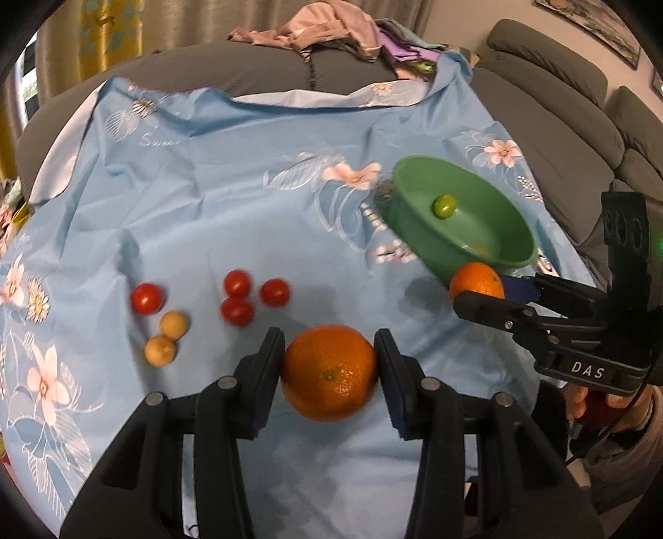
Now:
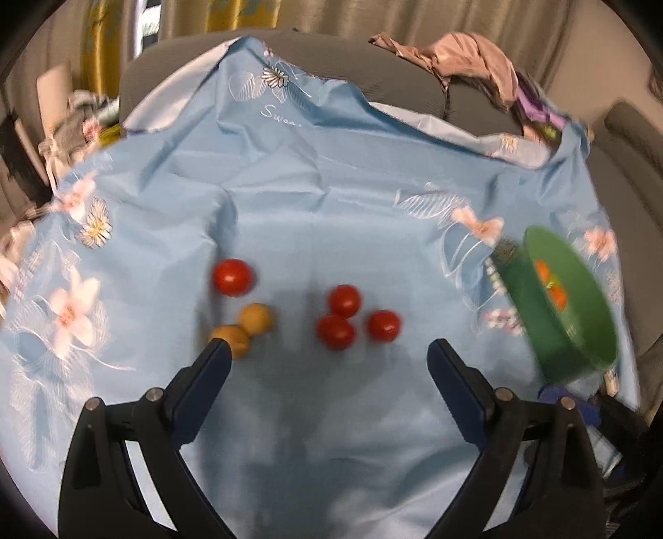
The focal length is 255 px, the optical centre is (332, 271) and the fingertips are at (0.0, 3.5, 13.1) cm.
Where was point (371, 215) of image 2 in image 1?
[248, 202]
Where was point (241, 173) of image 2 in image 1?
[133, 208]
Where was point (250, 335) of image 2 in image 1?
[172, 339]
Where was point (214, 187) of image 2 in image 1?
[114, 229]
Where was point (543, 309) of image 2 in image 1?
[427, 232]
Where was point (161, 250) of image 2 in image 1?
[90, 300]
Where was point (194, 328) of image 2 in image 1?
[131, 350]
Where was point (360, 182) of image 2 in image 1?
[234, 177]
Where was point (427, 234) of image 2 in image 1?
[303, 201]
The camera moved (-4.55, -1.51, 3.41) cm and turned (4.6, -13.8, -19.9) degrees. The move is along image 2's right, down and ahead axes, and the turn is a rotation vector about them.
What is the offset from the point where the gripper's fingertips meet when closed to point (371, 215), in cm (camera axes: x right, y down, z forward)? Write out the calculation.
Same point in image 1: (248, 202)
Lens distortion: too large to triangulate
Depth by eye ≈ 27.6 cm
Right of the camera ≈ 4.4 cm
Down from the camera ≈ -6.2 cm
From the fingertips = (right, down, depth) - fingertips = (4.4, -6.2, 27.6) - (0.0, 3.5, 13.1) = (4.4, -9.7, 14.5) cm
Between the fingers? no
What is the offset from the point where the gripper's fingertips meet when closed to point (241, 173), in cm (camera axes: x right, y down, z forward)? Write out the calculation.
Same point in image 1: (133, 208)
Lens distortion: too large to triangulate
Depth by eye ≈ 26.7 cm
Right of the camera ≈ -10.6 cm
Down from the camera ≈ -11.4 cm
From the fingertips = (right, down, depth) - fingertips = (-10.6, -11.4, 26.7) - (0.0, 3.5, 13.1) = (-10.6, -14.9, 13.6) cm
Between the fingers? no
